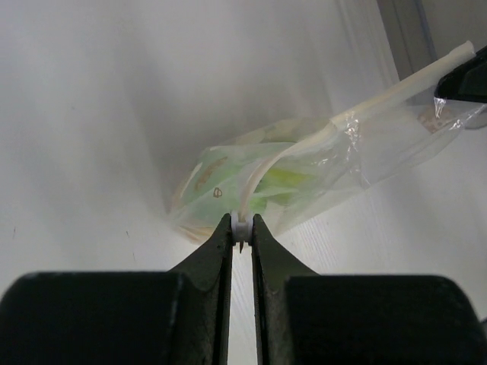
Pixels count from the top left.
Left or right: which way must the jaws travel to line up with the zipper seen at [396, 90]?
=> right
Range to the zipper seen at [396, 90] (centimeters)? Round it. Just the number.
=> 19
